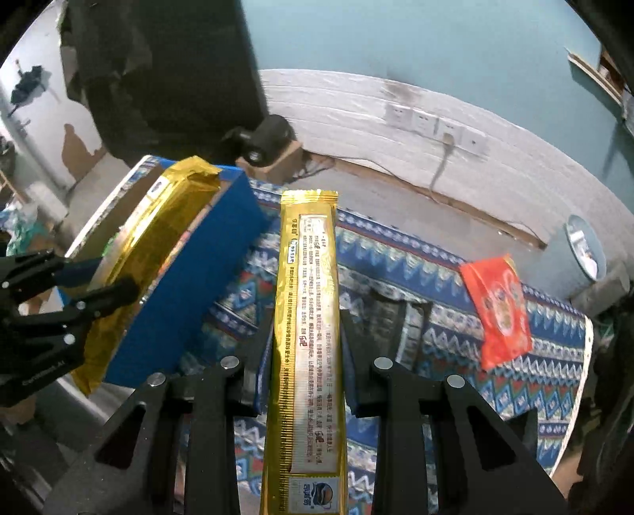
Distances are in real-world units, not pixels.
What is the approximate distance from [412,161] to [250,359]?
873mm

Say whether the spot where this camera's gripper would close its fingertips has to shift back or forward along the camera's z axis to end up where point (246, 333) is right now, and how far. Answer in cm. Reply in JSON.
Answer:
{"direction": "forward", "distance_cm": 16.1}

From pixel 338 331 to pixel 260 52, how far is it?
97.6 cm

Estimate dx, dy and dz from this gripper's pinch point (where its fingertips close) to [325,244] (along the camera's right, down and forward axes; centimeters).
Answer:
(0.9, -4.3, 0.2)

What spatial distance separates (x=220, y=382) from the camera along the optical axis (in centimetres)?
6.6

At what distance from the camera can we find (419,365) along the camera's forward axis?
0.261 meters

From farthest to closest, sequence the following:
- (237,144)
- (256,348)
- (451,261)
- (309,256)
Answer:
1. (237,144)
2. (451,261)
3. (309,256)
4. (256,348)

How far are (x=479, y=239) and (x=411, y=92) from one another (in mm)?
553

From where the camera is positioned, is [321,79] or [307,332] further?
[321,79]

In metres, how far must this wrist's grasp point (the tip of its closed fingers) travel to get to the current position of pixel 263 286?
0.195

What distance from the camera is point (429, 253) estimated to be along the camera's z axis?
1.009 ft

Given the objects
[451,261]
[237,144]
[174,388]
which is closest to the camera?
[174,388]

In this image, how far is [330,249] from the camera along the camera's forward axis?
0.422ft

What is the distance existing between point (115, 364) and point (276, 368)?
0.698ft

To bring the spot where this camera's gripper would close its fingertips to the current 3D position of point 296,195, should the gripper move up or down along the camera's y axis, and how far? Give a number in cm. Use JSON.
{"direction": "up", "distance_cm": 7.8}

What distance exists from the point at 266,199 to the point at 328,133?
0.611m

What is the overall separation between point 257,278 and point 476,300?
293 mm

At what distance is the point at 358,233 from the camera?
340mm

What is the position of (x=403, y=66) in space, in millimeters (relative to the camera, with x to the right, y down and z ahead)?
(278, -543, 500)

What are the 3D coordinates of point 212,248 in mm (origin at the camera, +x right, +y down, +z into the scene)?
(-113, -9, 282)

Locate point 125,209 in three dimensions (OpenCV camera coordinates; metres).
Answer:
(-0.319, -0.083, 0.338)

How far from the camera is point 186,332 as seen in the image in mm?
279

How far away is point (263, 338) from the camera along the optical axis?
0.298ft

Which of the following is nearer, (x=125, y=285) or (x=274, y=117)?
(x=125, y=285)

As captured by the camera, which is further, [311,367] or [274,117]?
[274,117]

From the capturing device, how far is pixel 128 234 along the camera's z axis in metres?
0.134

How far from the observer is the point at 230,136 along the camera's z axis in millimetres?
807
